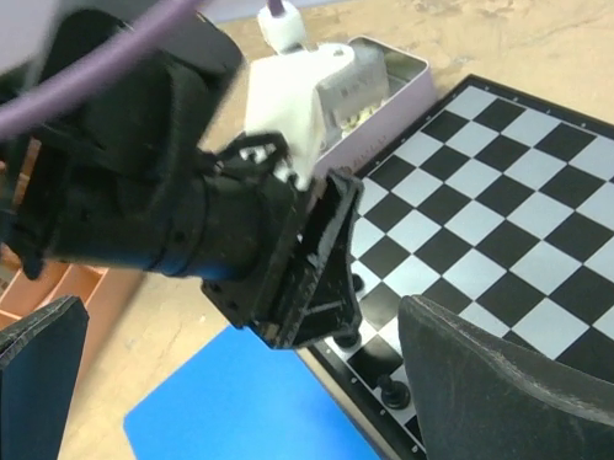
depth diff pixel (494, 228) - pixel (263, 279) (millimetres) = 142
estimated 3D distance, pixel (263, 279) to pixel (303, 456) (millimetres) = 166
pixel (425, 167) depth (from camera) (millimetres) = 475
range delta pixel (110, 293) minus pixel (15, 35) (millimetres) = -211
